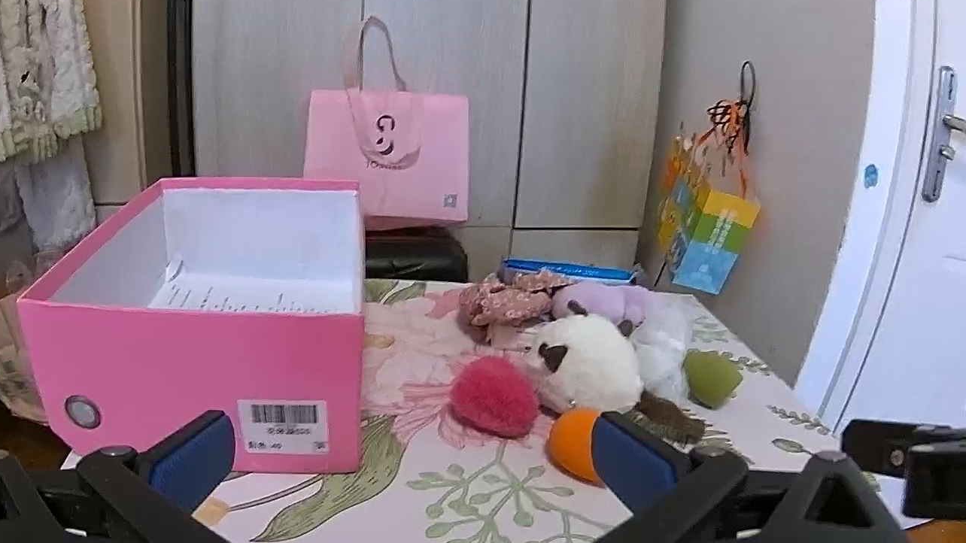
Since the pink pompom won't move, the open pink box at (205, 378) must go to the right in the image to meet it.
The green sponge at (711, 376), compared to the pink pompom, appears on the right side in the image.
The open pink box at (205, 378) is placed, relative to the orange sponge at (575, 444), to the left in this shot.
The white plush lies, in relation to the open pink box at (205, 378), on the right side of it in the image.
